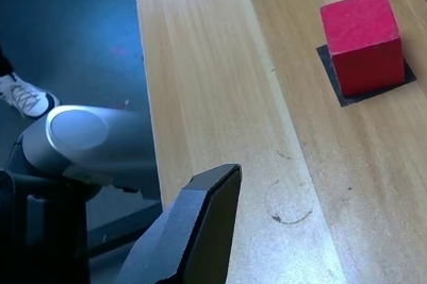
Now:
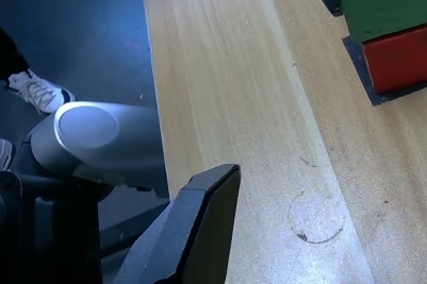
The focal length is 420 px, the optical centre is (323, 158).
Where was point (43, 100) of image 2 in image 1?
[27, 103]
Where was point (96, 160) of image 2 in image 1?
[85, 161]
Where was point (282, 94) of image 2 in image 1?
[262, 96]
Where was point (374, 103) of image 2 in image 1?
[342, 104]
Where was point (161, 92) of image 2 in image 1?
[152, 92]
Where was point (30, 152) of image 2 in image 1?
[21, 153]
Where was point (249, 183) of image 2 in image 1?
hidden
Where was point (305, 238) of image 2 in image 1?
[279, 220]
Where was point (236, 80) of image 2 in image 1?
[221, 83]
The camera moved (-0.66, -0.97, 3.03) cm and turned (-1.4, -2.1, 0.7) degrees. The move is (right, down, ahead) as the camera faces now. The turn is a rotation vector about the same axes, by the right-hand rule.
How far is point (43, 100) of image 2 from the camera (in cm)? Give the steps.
Match in image 1: (27, 103)
Lens distortion: too large to triangulate
Depth by eye ≈ 137.1 cm
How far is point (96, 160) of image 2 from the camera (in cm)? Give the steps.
Match in image 1: (85, 161)
Lens distortion: small
Corrected for the turn = (85, 161) rotated by (1.4, 2.1, -0.7) degrees = (105, 154)
Shift in x = 105 − 96 = 9 px, too small to triangulate
Depth by eye ≈ 42.3 cm
